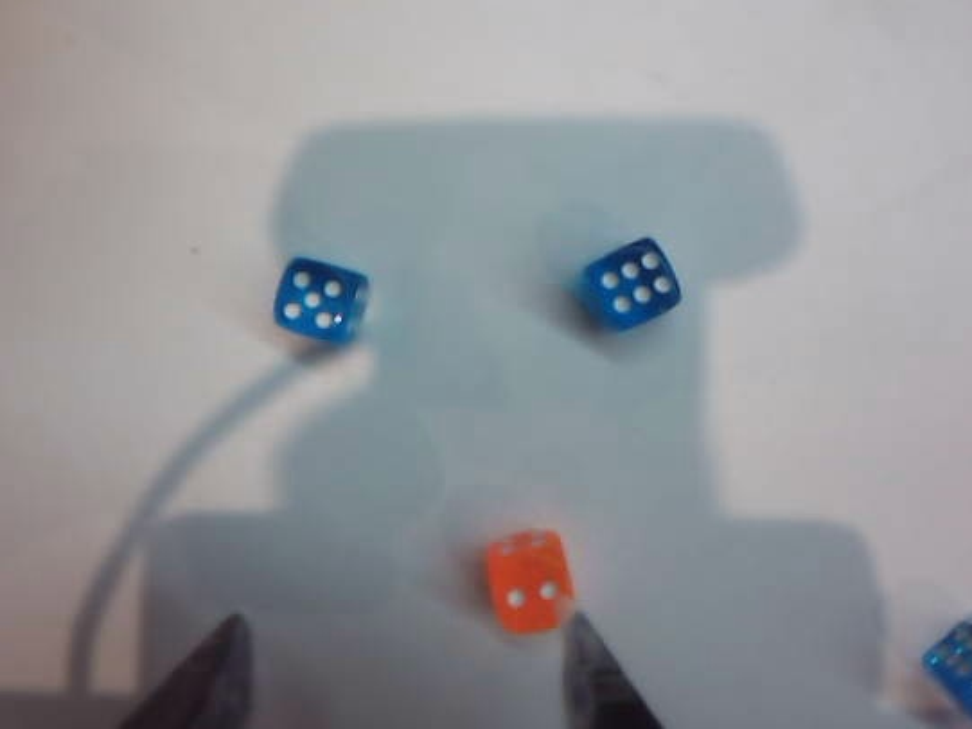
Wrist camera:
If the photo were rotated 90 degrees clockwise, which would be further left: the blue dice near 320,298 or the orange die near 532,589?
the orange die

Suppose the orange die near 532,589 leans over sideways onto the blue dice near 320,298. Which side of the orange die near 532,589 should be propped, right or left, camera's view?
left

Which side of the orange die near 532,589, right or left as the camera sees it, would you poke so that it slides farther from the blue dice near 320,298?
left

Taking the top-left corner as the origin, which would have the maximum y pixel coordinate, the blue dice near 320,298 or the orange die near 532,589?
the orange die

